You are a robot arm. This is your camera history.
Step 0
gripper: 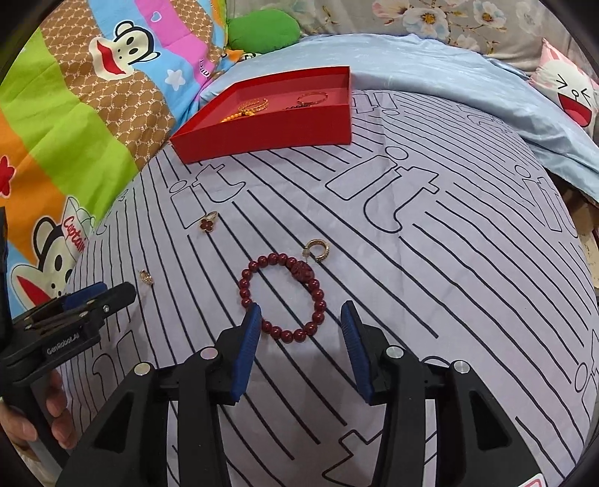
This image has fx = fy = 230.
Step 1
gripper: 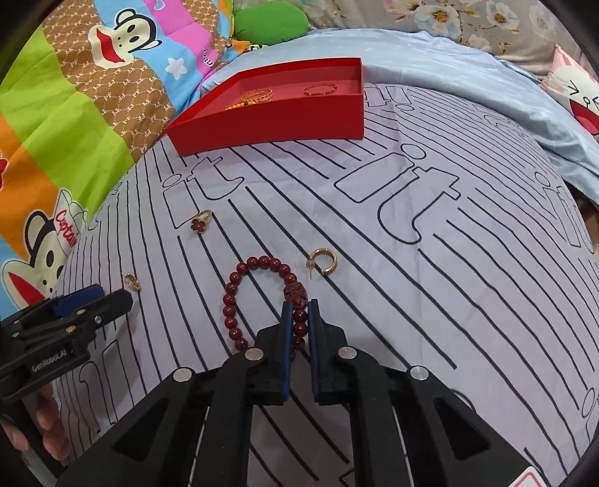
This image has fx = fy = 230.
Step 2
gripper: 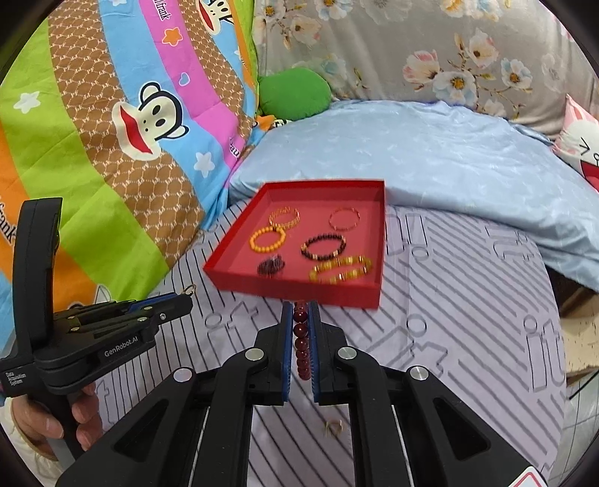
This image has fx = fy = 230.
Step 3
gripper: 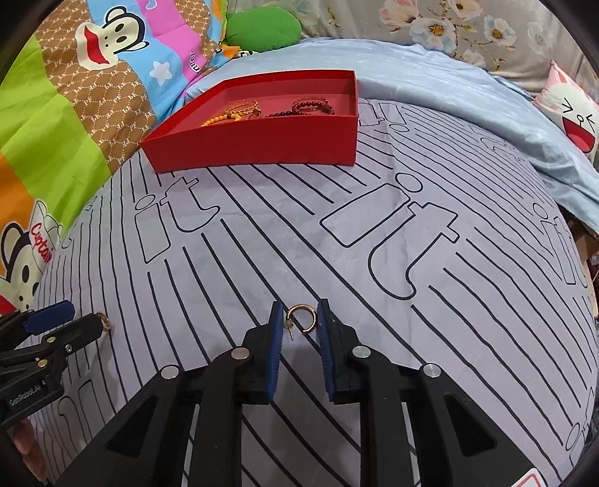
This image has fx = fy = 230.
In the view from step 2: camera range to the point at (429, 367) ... 19.6 cm
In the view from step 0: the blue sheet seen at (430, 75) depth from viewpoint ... 30.8 cm
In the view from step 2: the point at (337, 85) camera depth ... 90.8 cm
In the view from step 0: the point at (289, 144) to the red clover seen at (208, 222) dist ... 13.2 cm
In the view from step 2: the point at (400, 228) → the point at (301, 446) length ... 33.7 cm
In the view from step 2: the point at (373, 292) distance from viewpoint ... 23.7 cm
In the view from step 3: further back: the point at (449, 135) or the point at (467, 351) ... the point at (449, 135)
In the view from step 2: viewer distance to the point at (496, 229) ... 30.4 cm
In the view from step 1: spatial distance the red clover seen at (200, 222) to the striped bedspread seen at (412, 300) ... 16.4 cm
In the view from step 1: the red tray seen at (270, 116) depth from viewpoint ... 20.4 cm
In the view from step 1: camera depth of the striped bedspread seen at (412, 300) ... 11.9 cm
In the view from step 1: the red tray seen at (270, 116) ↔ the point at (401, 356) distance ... 23.0 cm
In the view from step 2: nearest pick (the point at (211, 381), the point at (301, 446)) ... the point at (211, 381)
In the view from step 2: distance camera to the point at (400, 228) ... 35.5 cm
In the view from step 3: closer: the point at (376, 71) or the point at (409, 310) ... the point at (409, 310)
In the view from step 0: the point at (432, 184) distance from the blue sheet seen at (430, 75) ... 34.6 cm
